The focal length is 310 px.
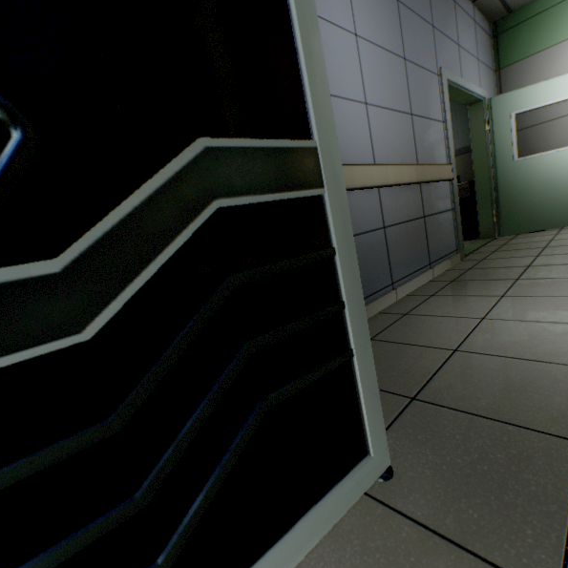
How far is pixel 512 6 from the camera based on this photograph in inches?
177

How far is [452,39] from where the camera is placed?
372 centimetres

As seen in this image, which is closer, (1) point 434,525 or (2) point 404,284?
(1) point 434,525

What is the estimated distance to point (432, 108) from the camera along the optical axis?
330 centimetres

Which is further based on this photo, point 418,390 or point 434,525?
point 418,390

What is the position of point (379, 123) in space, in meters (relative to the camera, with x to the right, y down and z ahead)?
(0.80, -1.33, 2.56)

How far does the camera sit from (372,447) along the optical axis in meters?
0.88

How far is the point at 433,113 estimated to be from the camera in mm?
3320

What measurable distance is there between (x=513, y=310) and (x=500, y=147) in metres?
3.83

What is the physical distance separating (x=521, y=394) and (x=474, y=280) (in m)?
1.92

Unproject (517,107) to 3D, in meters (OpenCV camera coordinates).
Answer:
(3.33, -2.51, 4.37)

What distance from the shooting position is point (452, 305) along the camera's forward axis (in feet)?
7.38

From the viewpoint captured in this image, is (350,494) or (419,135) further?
(419,135)

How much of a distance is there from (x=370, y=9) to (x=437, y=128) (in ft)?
4.67

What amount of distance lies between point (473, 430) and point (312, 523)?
64 cm

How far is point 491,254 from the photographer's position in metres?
3.78

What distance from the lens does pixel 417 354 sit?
1622mm

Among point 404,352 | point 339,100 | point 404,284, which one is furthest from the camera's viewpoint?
point 404,284

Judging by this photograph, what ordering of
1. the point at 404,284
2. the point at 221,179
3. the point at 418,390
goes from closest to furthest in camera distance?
the point at 221,179
the point at 418,390
the point at 404,284

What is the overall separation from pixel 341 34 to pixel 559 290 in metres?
2.37

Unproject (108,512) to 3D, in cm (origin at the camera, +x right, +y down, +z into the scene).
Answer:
(-28, 37, 49)

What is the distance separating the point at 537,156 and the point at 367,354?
5.33 m

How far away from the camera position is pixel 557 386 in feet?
3.77
